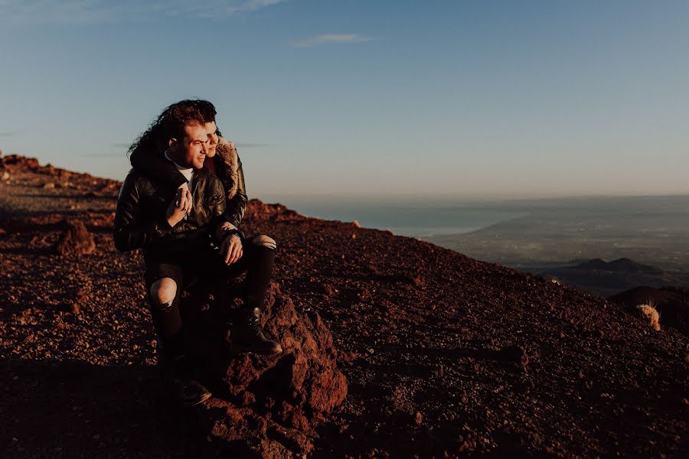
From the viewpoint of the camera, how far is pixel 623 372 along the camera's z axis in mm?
5320

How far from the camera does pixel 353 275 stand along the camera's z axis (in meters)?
7.95

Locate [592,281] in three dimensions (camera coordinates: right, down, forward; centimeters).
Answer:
(2085, 442, 4216)

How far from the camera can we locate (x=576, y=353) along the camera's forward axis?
568 cm

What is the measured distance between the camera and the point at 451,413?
4.25m

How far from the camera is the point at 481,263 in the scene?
9.46m

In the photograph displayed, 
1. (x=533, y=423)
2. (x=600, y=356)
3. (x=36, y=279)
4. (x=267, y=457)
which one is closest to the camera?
(x=267, y=457)

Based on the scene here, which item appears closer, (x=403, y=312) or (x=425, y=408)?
(x=425, y=408)

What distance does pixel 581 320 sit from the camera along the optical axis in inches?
270

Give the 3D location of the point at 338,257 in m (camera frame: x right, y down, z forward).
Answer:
(-0.10, 0.50, 9.04)

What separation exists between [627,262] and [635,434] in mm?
51952

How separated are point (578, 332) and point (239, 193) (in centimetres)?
467

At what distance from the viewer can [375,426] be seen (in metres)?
4.02

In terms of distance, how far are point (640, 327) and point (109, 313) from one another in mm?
7211

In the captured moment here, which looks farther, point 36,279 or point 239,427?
point 36,279

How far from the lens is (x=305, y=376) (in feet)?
13.1

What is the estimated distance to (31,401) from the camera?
4527mm

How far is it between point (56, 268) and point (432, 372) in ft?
22.7

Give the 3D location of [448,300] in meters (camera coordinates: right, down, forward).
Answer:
(1.48, 1.00, 7.09)

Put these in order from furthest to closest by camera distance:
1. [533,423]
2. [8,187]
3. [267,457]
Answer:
[8,187]
[533,423]
[267,457]

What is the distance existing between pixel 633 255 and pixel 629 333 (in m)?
63.4

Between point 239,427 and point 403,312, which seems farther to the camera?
point 403,312

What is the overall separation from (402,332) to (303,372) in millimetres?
2097
